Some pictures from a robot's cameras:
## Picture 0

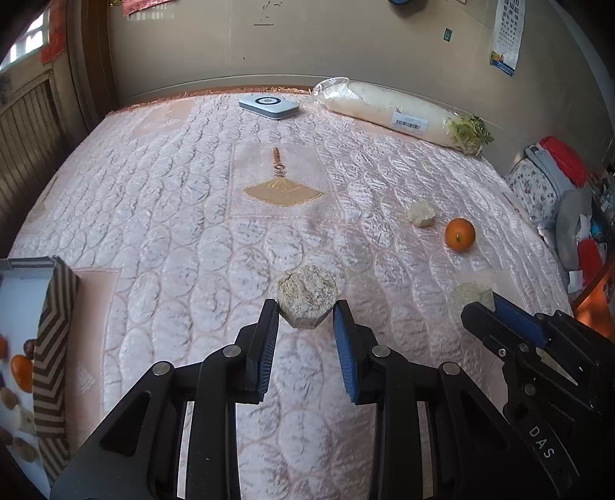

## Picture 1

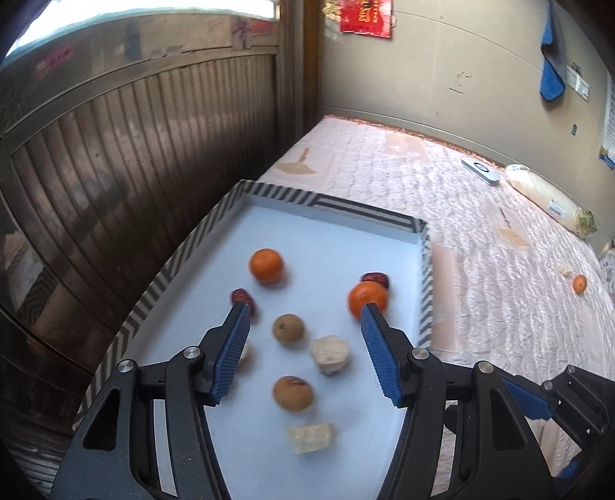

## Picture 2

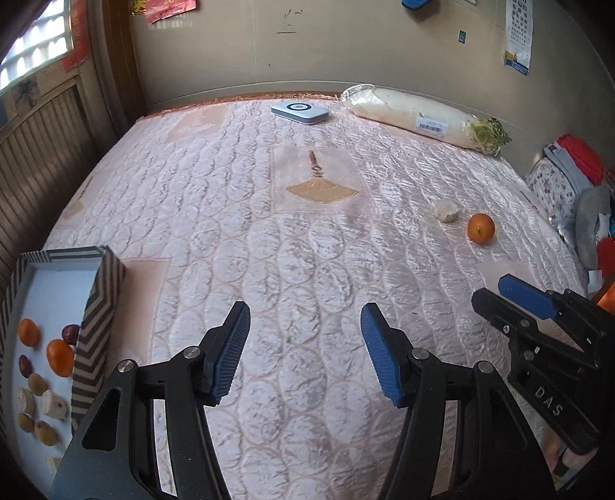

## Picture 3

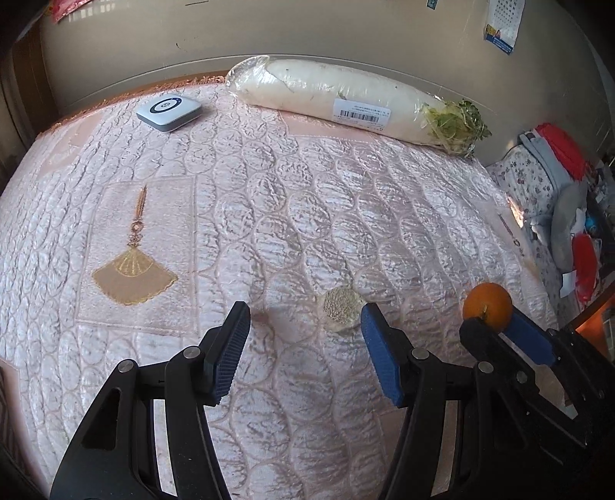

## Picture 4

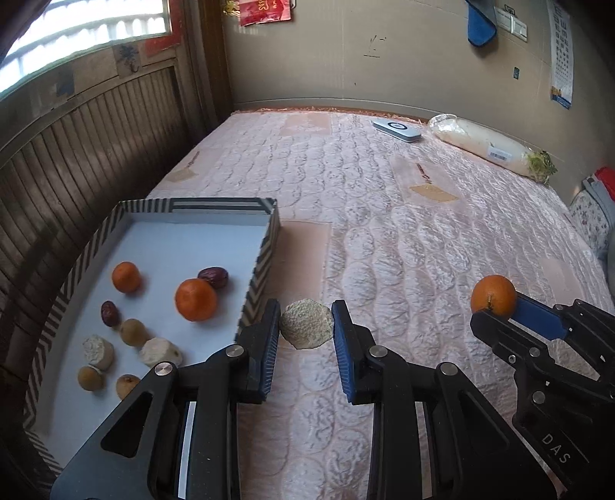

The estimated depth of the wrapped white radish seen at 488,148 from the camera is 342mm.
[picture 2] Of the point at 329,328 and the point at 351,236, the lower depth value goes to the point at 329,328.
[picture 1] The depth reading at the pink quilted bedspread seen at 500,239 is 272mm.
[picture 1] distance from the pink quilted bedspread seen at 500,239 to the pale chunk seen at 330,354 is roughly 320mm
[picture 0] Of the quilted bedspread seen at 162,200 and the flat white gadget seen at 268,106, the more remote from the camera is the flat white gadget.
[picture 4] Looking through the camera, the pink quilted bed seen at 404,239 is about 233mm away.
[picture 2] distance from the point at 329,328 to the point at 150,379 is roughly 123mm
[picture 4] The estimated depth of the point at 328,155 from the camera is 351mm.
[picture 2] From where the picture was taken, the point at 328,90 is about 593mm away.
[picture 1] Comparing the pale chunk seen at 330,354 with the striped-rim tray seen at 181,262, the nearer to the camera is the pale chunk.
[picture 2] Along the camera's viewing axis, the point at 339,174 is 268mm out.
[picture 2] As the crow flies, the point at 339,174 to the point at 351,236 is 96mm.
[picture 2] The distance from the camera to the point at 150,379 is 62mm.
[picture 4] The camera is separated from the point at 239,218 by 242mm.
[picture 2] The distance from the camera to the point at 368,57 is 509mm.
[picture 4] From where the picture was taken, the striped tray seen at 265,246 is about 188mm away.
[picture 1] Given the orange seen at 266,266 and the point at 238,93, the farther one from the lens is the point at 238,93.
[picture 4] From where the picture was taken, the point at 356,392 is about 66mm away.
